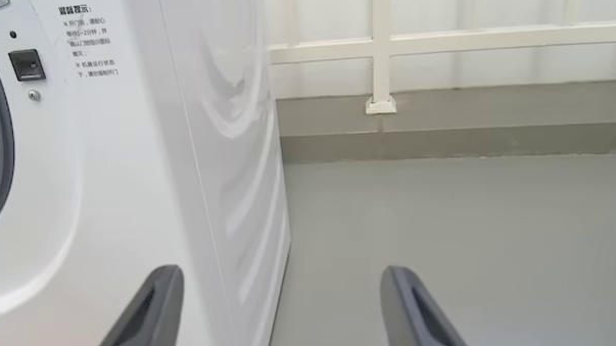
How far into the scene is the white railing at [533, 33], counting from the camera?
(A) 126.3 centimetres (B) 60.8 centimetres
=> (A) 126.3 centimetres
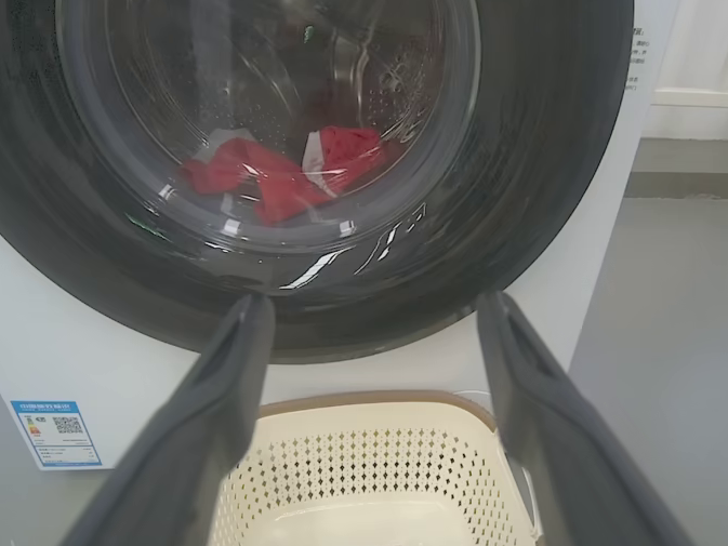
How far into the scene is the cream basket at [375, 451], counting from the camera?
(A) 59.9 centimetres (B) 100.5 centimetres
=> (A) 59.9 centimetres
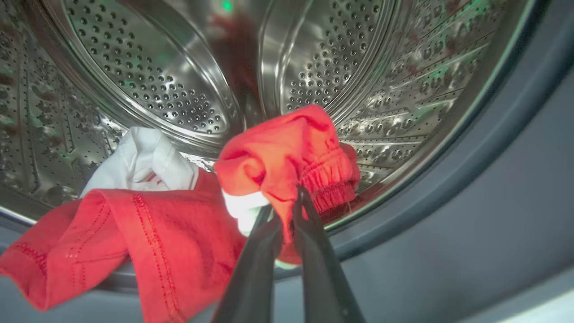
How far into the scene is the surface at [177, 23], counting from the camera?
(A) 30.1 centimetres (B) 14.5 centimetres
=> (A) 30.1 centimetres
